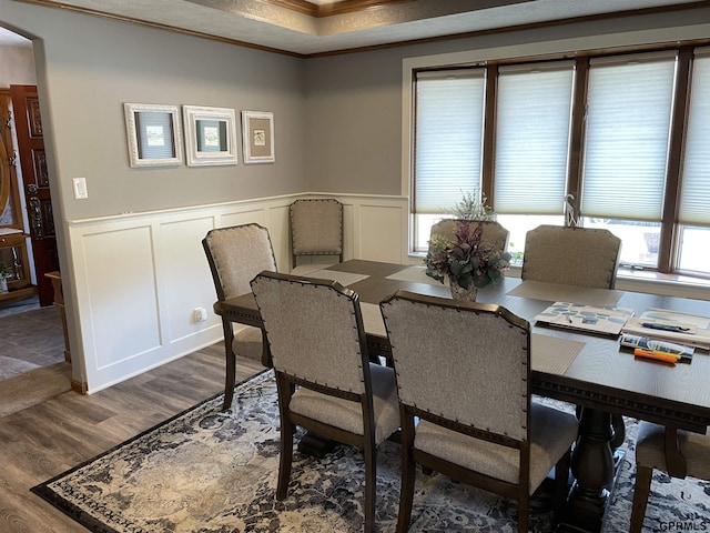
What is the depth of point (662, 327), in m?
2.01
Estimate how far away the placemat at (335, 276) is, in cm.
295.9
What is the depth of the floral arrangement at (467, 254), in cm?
226.2
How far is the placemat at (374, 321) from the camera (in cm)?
220.1
